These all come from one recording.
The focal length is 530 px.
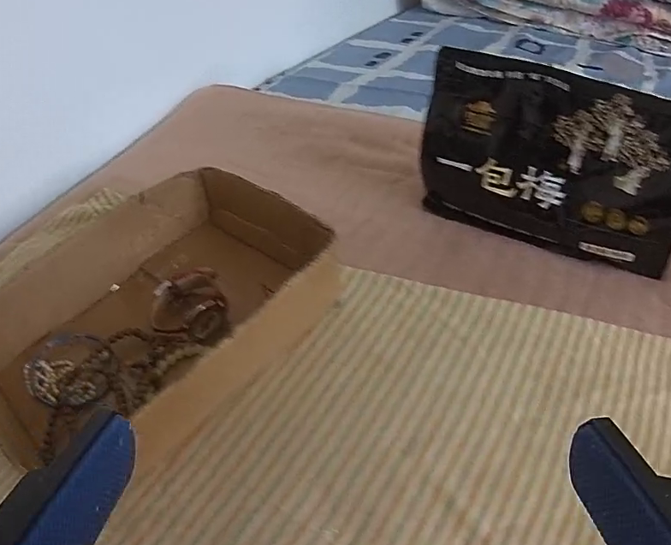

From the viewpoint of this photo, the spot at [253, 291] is 405 mm away.
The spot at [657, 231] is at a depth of 363 mm.
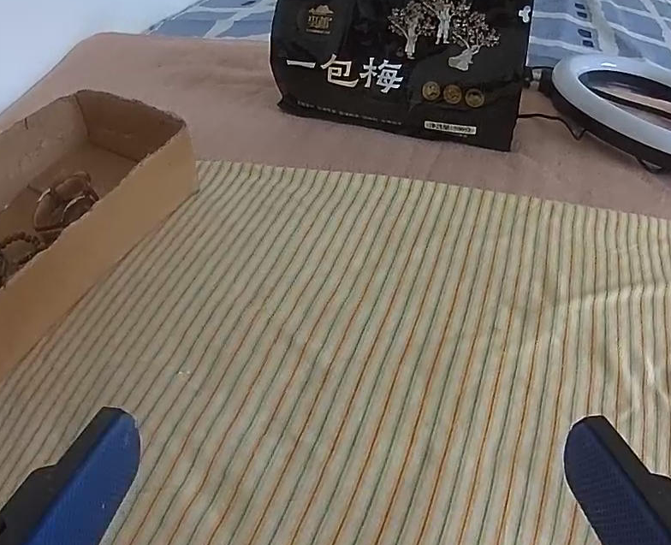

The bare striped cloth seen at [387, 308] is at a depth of 329 mm.
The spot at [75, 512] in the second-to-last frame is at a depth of 79 mm.
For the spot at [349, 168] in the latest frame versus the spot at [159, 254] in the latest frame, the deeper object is the spot at [349, 168] in the latest frame.
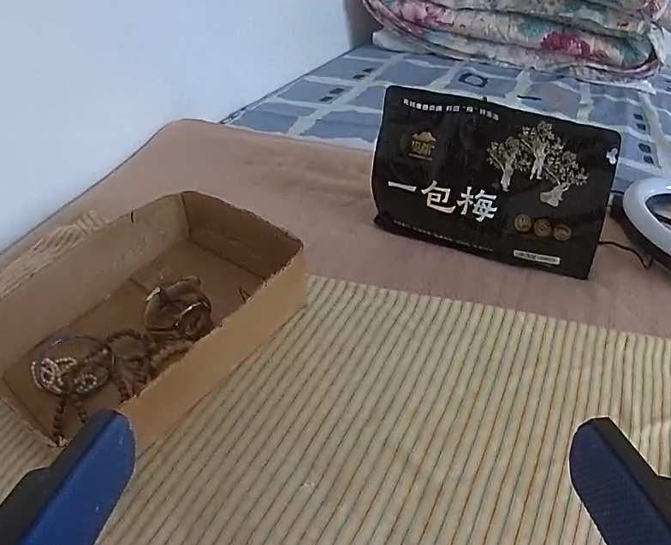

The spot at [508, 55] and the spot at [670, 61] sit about 672 mm from each other.
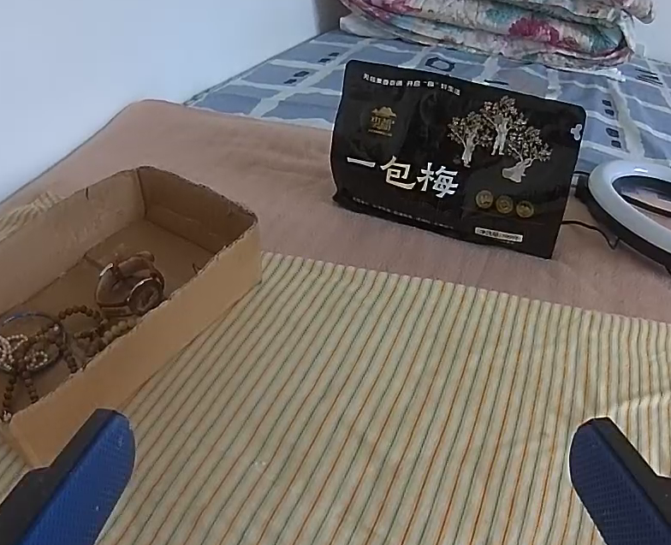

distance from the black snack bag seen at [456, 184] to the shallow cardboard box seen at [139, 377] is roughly 327 mm
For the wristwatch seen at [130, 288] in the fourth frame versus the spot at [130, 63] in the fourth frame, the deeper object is the spot at [130, 63] in the fourth frame.
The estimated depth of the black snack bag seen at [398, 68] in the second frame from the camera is 443 mm.
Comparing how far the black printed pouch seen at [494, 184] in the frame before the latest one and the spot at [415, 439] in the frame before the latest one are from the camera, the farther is the black printed pouch seen at [494, 184] in the frame before the latest one.
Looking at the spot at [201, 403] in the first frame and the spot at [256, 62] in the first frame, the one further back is the spot at [256, 62] in the first frame.
